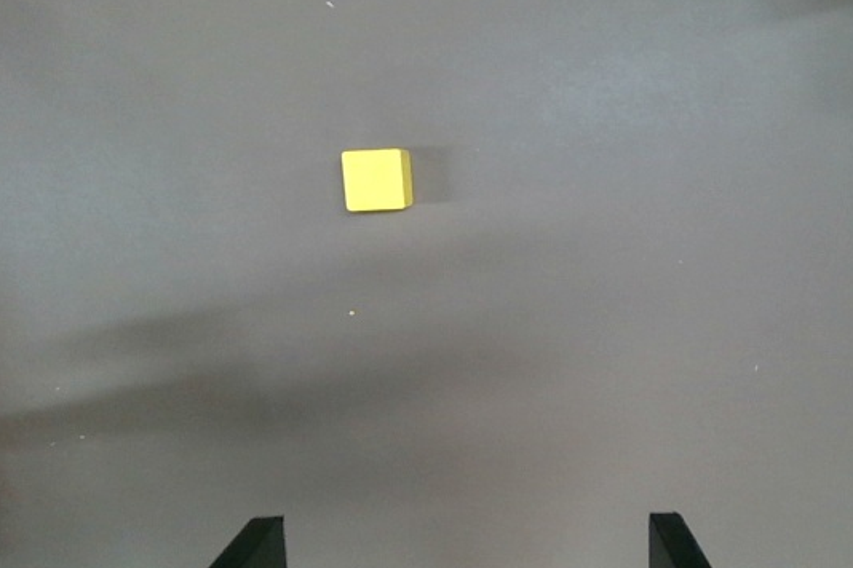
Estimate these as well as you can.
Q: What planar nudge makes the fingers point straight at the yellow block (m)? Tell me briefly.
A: Needs 0.09 meters left and 0.12 meters up to point at the yellow block.
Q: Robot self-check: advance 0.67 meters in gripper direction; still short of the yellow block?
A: no
